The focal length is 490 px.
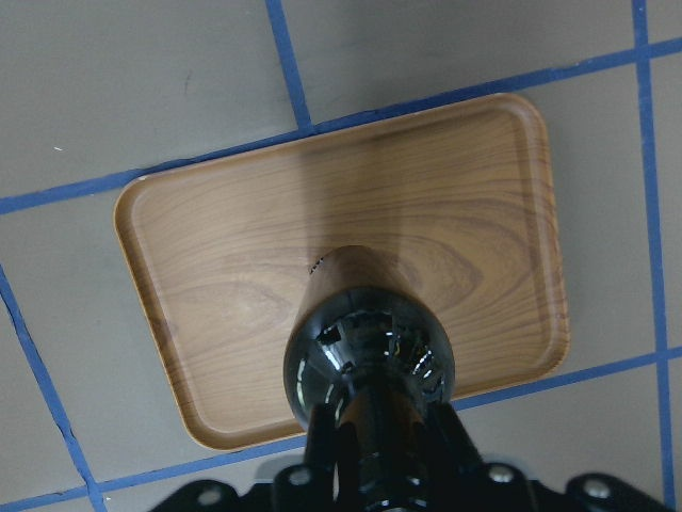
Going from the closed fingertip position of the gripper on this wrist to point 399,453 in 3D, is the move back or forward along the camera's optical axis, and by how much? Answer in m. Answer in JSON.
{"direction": "back", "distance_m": 0.030}

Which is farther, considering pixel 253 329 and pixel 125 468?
pixel 125 468

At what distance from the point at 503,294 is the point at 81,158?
1.057ft

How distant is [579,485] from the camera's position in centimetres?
10.7

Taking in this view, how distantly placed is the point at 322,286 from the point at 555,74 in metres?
0.230

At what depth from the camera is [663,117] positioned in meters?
0.355

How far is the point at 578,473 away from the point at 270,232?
341mm

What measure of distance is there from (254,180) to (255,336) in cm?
11.9

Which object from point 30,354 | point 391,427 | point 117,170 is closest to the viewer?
point 391,427

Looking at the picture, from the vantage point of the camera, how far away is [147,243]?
355 mm

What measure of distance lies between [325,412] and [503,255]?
10.21 inches

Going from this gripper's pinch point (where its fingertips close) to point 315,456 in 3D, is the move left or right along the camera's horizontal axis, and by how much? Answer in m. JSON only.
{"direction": "left", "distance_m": 0.019}

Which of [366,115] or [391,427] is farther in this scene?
[366,115]

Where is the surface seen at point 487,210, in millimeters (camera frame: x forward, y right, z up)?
(364, 105, 33)

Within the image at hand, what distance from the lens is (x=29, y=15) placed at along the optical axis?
0.314 m

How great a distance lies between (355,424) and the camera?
0.150m

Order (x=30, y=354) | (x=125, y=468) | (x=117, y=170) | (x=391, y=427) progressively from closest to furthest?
(x=391, y=427), (x=117, y=170), (x=30, y=354), (x=125, y=468)

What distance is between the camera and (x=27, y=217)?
0.347m

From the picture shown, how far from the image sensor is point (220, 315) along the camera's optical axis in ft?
1.224

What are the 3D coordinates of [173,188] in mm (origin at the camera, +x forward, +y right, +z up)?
(347, -122, 47)

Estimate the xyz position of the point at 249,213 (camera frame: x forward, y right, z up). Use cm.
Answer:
(35.5, -6.9, 3.0)

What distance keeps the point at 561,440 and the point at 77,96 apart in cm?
46.0

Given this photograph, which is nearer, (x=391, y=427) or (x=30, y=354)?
(x=391, y=427)

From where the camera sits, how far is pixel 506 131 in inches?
13.76

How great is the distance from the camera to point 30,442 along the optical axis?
392mm

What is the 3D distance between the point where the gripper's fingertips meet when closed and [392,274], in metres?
0.123

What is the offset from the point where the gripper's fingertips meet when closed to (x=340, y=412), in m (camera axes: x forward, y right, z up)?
(0.012, -0.014, 0.003)
